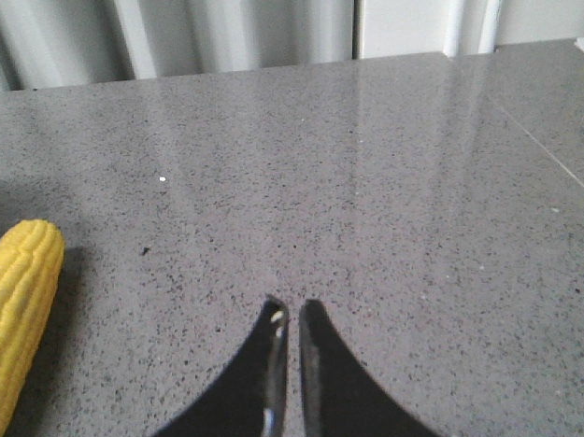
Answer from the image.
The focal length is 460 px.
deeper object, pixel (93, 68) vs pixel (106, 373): Pixel (93, 68)
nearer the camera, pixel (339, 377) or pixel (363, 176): Pixel (339, 377)
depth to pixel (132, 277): 32 cm
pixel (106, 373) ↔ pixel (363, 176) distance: 25 cm
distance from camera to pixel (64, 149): 46 cm
